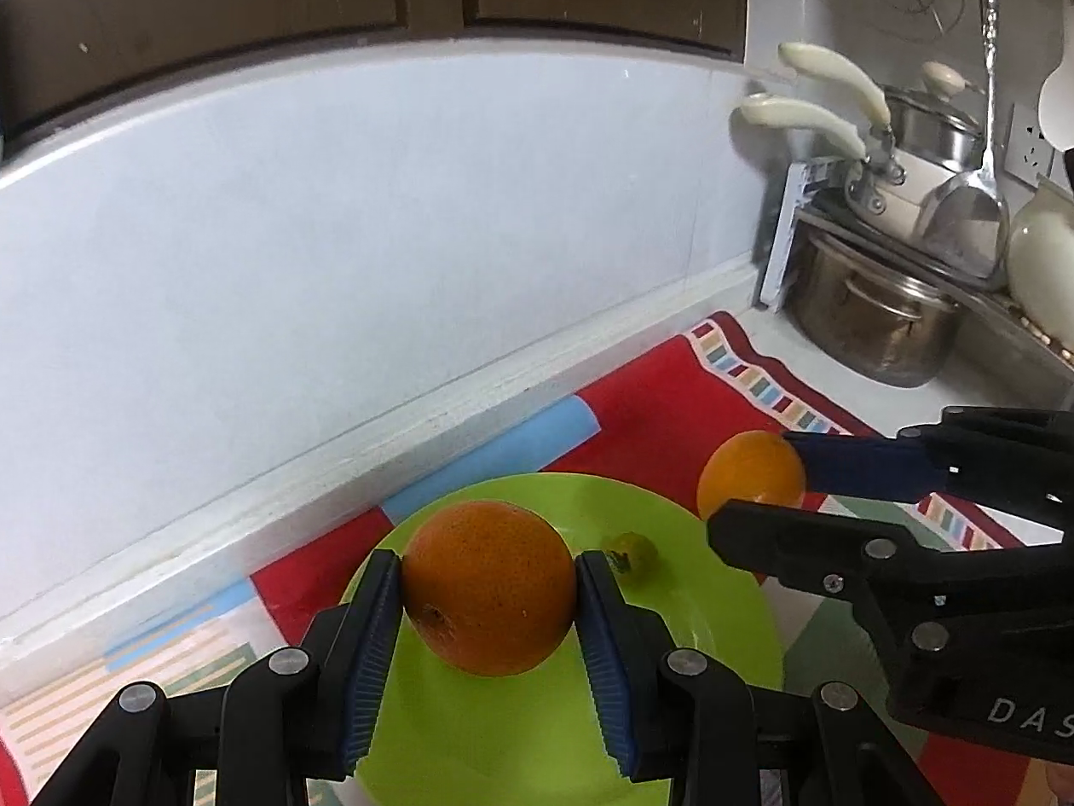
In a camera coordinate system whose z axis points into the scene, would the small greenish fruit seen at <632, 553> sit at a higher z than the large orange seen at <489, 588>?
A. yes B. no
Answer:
A
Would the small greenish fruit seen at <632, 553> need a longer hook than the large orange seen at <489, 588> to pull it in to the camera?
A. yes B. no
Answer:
A
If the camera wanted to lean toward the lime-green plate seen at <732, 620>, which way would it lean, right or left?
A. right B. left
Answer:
A
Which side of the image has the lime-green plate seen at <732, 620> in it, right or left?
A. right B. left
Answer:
A
